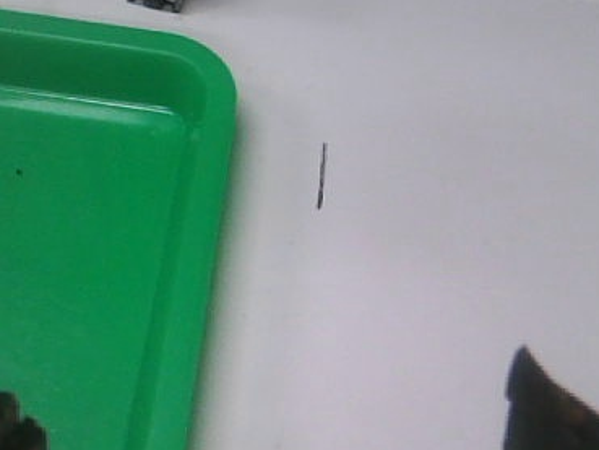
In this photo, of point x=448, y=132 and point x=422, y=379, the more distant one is point x=448, y=132.
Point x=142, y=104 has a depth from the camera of 38.4cm.
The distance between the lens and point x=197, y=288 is 31.3cm.
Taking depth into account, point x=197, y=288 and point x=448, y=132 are 16.4cm apart.
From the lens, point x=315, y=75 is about 41.4cm away.
